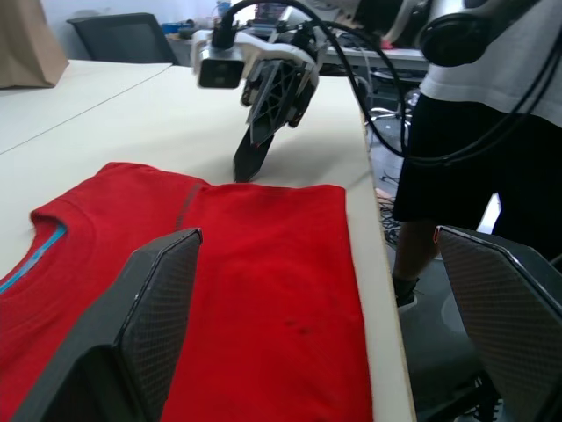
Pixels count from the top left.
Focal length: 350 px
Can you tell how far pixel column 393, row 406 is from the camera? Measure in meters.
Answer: 0.156 m
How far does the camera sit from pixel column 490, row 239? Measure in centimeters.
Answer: 8.0 cm
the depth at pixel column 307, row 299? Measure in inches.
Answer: 7.8 in
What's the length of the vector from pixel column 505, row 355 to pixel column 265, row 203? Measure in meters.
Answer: 0.219 m
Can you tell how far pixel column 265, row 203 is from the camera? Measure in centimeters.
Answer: 27.9 cm
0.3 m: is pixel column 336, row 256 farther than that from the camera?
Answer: no
